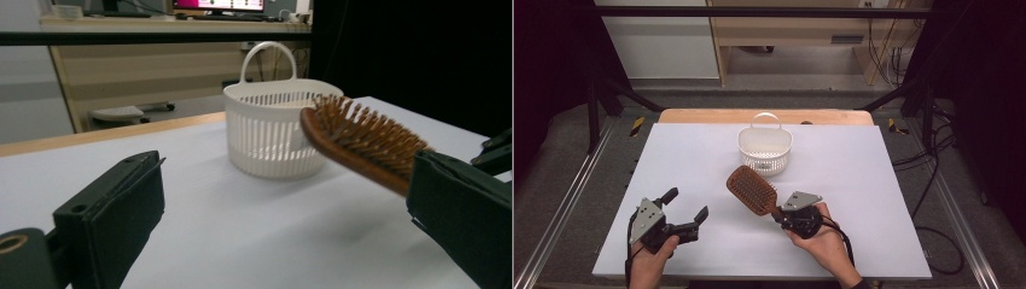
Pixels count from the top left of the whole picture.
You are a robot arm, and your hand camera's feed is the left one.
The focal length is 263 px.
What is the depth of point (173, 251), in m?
0.235
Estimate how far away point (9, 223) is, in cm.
25.5
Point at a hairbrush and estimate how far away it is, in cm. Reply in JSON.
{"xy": [364, 141], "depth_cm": 19.7}
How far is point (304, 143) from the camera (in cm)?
32.1
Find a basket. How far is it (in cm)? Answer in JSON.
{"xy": [272, 135], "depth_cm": 30.5}
